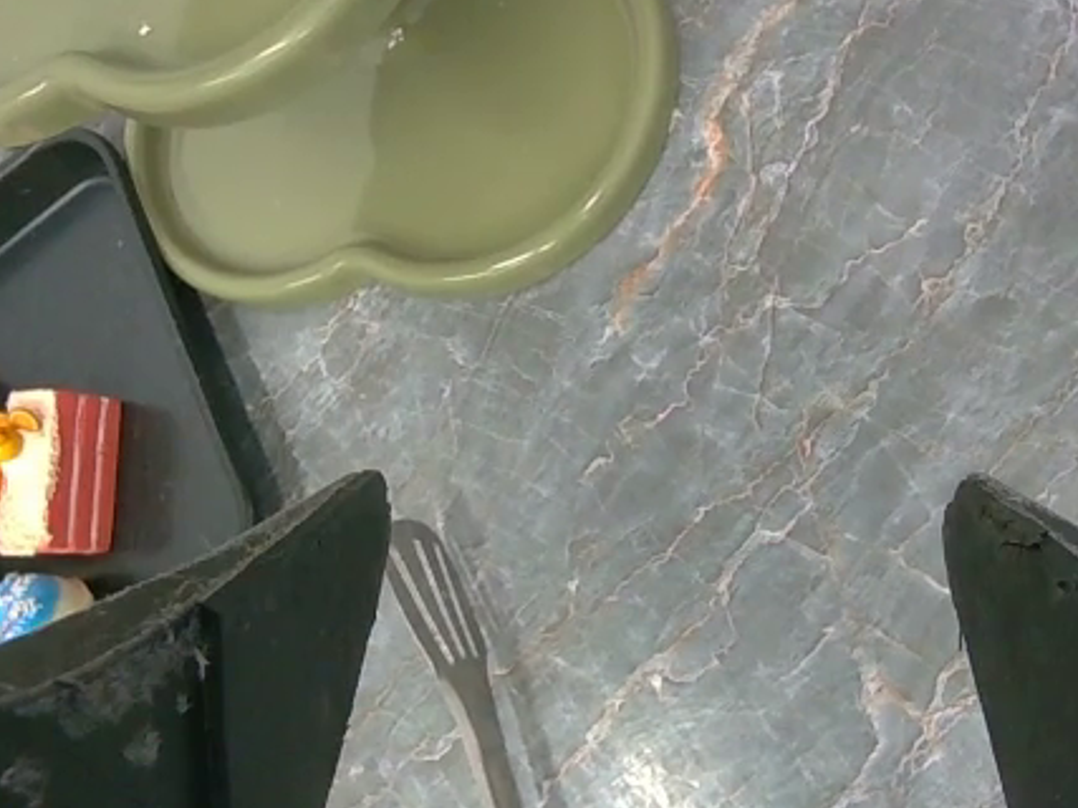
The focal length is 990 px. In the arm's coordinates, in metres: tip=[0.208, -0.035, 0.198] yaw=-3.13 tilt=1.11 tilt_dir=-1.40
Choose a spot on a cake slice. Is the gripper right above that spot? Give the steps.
Cake slice: at (59, 486)
Where the gripper would land: (845, 542)
Error right in the picture: about -0.309 m
Error up in the picture: about 0.028 m
Picture right, in the arm's axes = (cos(yaw), sin(yaw)) = (cos(-3.13), sin(-3.13)) = (-1.000, -0.012)
Picture up, in the arm's axes = (-sin(yaw), cos(yaw)) = (0.012, -1.000)
Move = error right * picture right + error up * picture up = -0.309 * (-1.000, -0.012) + 0.028 * (0.012, -1.000) = (0.309, -0.024) m
Goal = tip + move = (0.208, -0.035) + (0.309, -0.024) = (0.517, -0.059) m
Distance to move = sqrt(0.309^2 + (-0.024)^2) = 0.310 m
Lined up (within 0.02 m)? 0.310 >= 0.02, so no
